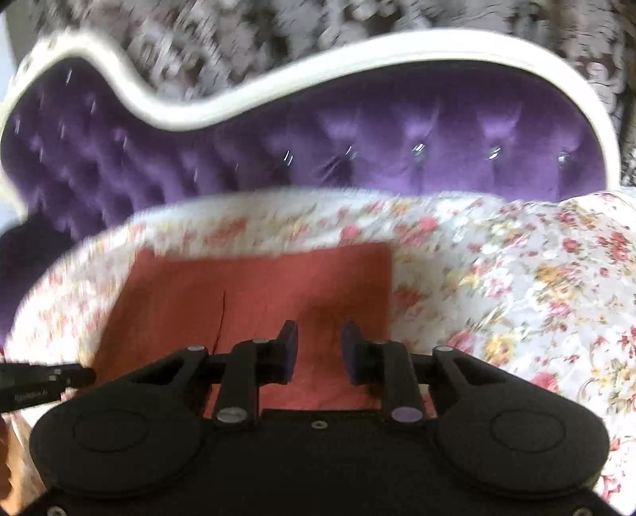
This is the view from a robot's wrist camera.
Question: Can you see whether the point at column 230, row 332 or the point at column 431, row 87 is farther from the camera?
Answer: The point at column 431, row 87.

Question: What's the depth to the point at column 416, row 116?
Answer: 319mm.

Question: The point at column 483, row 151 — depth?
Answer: 315mm.

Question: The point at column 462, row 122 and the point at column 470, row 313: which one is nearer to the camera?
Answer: The point at column 470, row 313.

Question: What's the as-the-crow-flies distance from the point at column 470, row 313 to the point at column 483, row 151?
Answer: 217mm.

